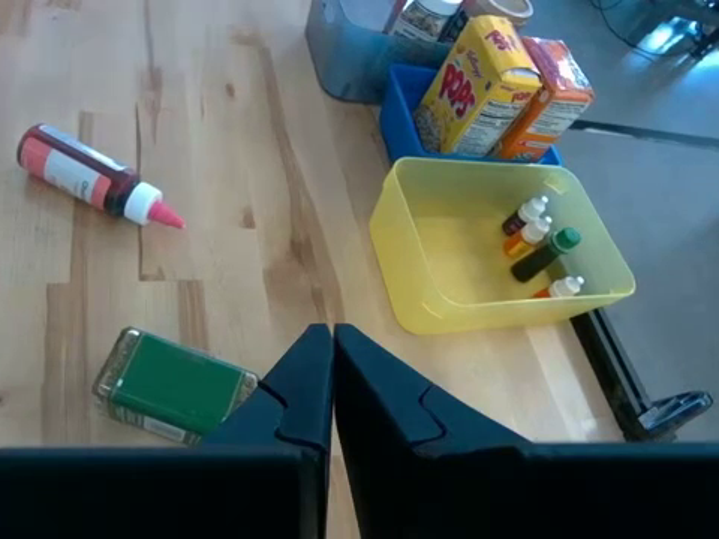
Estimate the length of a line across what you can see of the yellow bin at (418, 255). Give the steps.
True size ≈ 19.0 cm
Opposite edges: (374, 250), (606, 229)
Apparent size = sqrt((606 - 374)^2 + (250 - 229)^2) = 233 px
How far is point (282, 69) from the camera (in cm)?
48.5
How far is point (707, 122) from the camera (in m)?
2.102
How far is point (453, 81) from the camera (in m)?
0.419
